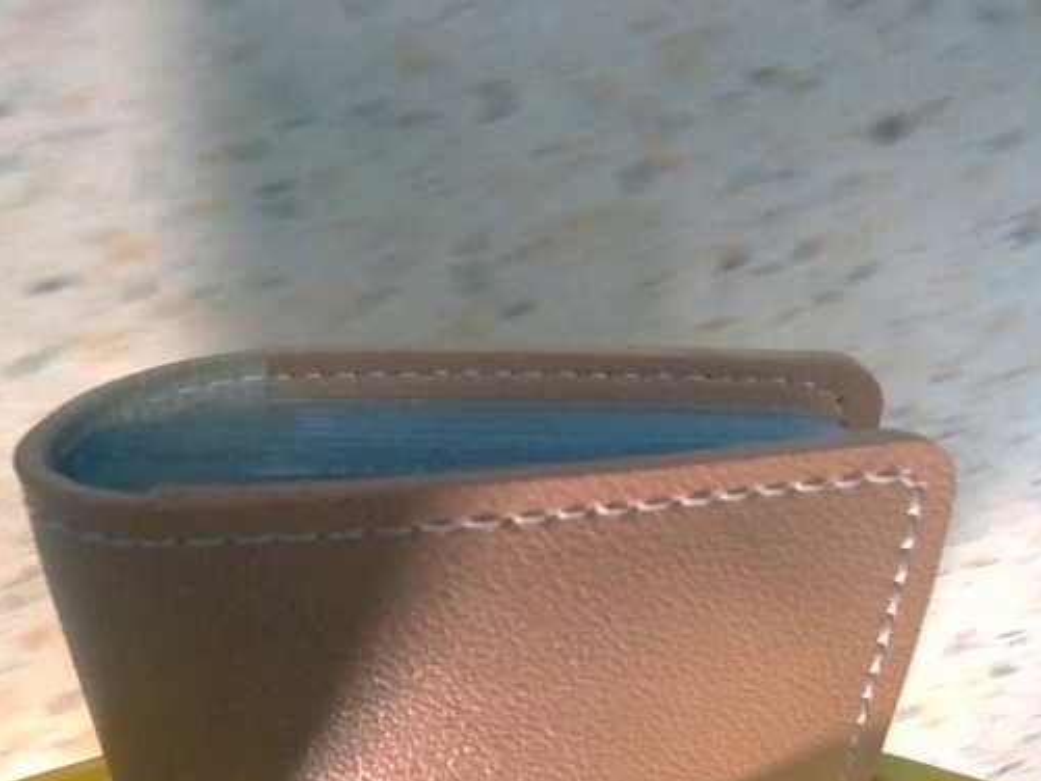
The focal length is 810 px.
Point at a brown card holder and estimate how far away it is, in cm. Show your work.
Position in the image: (464, 717)
Opposite edges: (79, 675), (902, 675)
Apparent size = 902 - 79 = 823 px
Physical size ~ 6.7 cm
Distance from the camera = focal length * physical size / apparent size = 810 * 6.7 / 823 = 6.6 cm
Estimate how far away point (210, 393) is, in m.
0.07
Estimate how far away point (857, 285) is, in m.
0.10
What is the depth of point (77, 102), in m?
0.07
